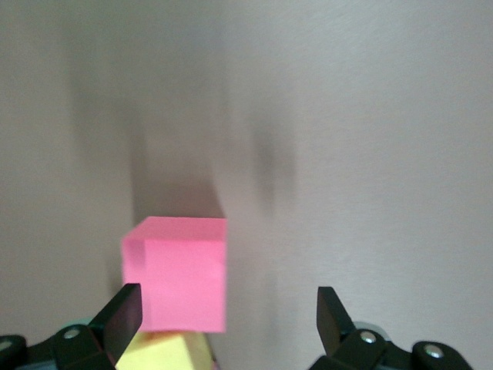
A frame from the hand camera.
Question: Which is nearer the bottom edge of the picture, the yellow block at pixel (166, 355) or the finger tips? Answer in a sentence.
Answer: The yellow block at pixel (166, 355) is nearer the bottom of the picture than the finger tips.

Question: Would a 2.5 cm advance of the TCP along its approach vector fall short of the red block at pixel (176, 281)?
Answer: No.

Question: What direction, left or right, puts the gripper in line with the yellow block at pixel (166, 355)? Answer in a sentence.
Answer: The side of the gripper that the yellow block at pixel (166, 355) is on is the left.

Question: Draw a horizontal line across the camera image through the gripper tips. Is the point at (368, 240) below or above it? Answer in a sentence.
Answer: In the camera image, the point at (368, 240) is above the gripper tips.

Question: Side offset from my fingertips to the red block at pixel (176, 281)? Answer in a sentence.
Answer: Measured left/right from the fingertips, the red block at pixel (176, 281) sits 3.2 cm to the left.

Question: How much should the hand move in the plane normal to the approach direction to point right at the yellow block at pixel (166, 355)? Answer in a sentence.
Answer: In the end effector's frame, pointing the fingers straight at the yellow block at pixel (166, 355) calls for a shift of 4.1 cm to the left and 4.3 cm down.

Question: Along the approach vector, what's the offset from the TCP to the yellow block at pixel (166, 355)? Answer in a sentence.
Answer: Depth-wise, along the approach, the yellow block at pixel (166, 355) lies in front of the fingers by 1.6 cm.

